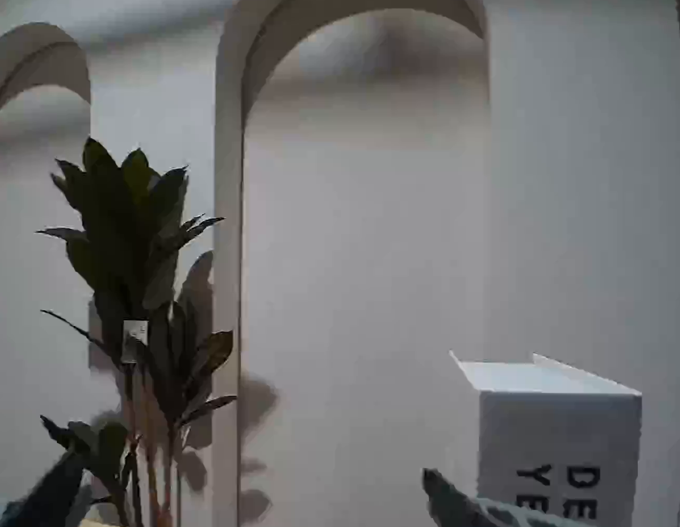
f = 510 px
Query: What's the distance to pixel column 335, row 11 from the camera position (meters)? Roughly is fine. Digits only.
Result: 1.73
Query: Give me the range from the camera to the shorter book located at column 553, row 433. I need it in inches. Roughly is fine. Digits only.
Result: 6
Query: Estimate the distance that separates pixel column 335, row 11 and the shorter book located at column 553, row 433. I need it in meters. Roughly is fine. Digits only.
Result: 1.80
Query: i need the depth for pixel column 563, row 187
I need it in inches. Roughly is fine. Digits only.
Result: 53
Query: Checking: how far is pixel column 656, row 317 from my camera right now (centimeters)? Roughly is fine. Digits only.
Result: 125
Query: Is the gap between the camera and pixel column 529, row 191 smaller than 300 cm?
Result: Yes.
